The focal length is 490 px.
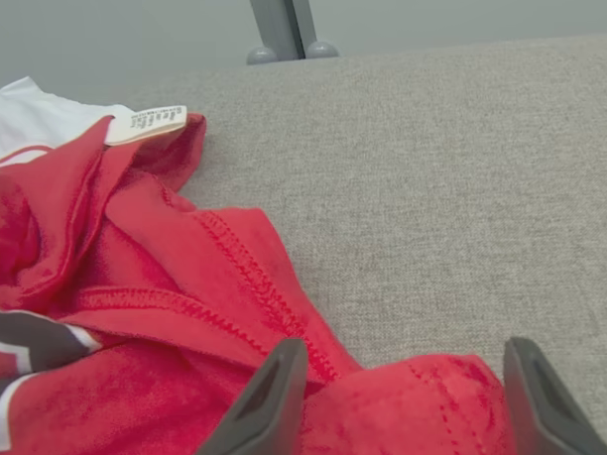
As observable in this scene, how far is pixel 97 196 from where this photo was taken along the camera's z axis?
0.182m

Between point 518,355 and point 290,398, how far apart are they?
0.144 ft

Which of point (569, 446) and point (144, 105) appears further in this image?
point (144, 105)

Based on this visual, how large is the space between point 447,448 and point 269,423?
0.036 m

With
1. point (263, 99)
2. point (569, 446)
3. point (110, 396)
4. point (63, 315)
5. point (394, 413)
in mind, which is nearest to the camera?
point (569, 446)

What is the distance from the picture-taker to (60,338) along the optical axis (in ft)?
0.454

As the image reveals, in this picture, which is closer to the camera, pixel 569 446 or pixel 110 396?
pixel 569 446

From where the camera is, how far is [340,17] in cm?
62.0

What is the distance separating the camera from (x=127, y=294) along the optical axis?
0.144 m

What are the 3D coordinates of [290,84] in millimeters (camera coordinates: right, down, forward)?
(-6, -79, 300)

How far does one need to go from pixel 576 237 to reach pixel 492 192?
3.8 cm

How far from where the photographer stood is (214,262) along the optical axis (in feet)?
0.466

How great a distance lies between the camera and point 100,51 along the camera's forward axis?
27.13 inches

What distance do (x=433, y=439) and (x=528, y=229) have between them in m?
0.105

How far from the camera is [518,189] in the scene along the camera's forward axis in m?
0.184

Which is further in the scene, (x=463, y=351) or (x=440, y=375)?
(x=463, y=351)

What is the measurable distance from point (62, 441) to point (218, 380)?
0.043 metres

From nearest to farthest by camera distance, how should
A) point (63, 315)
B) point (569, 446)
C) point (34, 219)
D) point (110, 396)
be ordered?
point (569, 446) < point (110, 396) < point (63, 315) < point (34, 219)

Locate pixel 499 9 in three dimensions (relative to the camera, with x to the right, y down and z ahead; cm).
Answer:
(22.5, -25.1, 57.6)

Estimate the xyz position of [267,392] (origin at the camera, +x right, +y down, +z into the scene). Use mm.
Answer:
(-7, 30, 89)

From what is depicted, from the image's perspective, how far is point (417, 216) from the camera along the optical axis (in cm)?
18.3

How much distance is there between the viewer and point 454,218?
178mm
